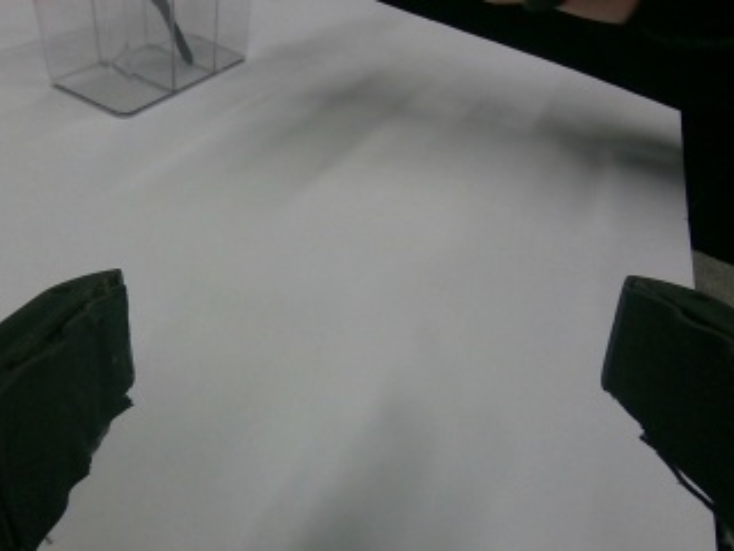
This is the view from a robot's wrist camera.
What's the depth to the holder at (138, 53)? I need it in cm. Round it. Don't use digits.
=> Twenty-six centimetres.
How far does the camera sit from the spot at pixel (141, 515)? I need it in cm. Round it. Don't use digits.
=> Thirteen centimetres.
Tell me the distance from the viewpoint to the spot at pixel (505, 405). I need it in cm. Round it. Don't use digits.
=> Nineteen centimetres.
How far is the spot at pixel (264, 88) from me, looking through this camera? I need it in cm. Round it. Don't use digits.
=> Thirty-three centimetres.
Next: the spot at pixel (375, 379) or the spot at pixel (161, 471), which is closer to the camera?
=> The spot at pixel (161, 471).
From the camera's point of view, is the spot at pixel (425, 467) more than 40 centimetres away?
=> No.
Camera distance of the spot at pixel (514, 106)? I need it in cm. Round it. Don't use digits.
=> Forty centimetres.
